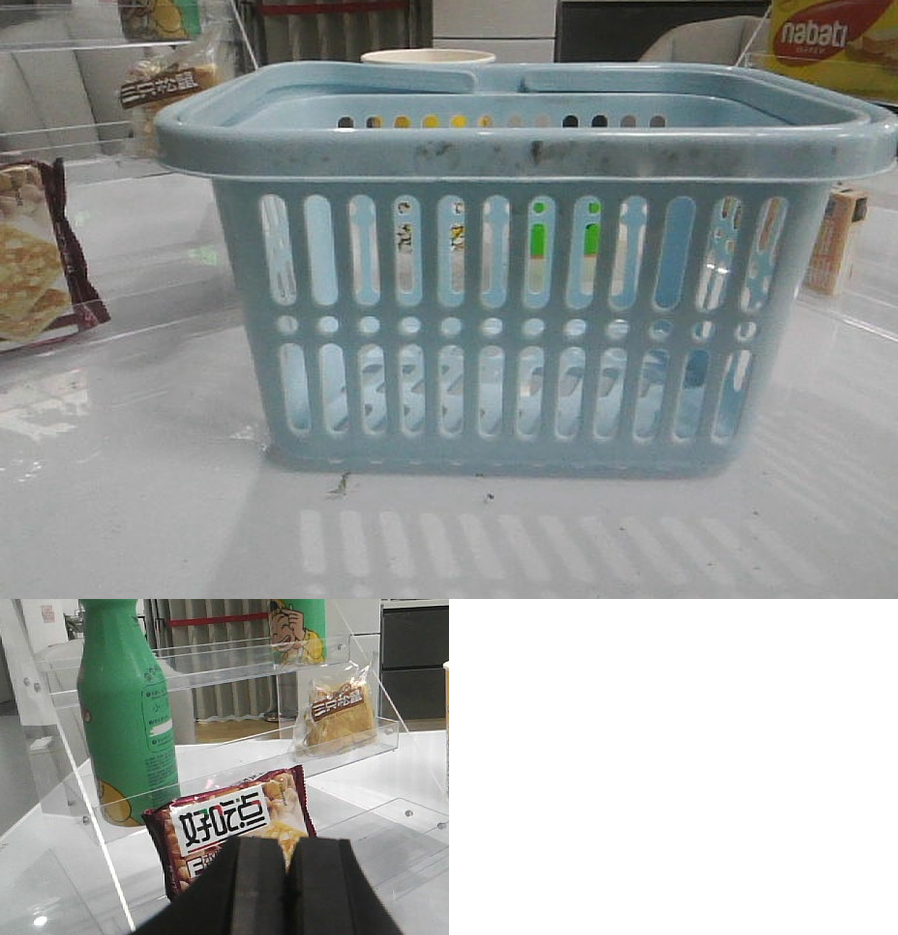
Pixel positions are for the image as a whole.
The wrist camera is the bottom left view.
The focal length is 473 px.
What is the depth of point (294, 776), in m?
0.42
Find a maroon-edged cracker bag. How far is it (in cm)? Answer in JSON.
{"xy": [235, 829], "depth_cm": 37.2}
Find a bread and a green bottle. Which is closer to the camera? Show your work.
Bread: at (339, 713), depth ≈ 49.3 cm
Green bottle: at (125, 718), depth ≈ 35.2 cm
Comparison: 35.2 < 49.3
Closer: green bottle
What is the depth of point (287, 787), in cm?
40.6
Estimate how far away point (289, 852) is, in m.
0.40
